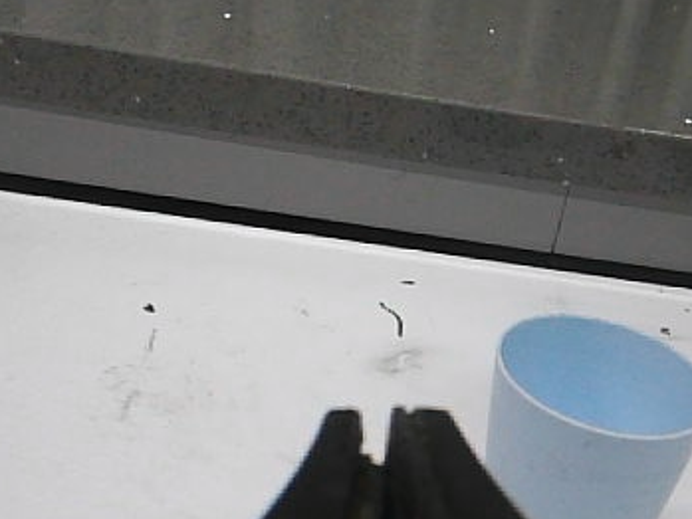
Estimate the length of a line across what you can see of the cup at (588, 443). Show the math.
Actual size ~ 6.6 cm
Edge pixels: (492, 394), (673, 488)
Size in pixels = sqrt((673 - 492)**2 + (488 - 394)**2) = 204 px
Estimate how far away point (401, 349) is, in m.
0.486
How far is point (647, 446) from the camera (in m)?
0.305
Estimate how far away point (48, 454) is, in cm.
37.8
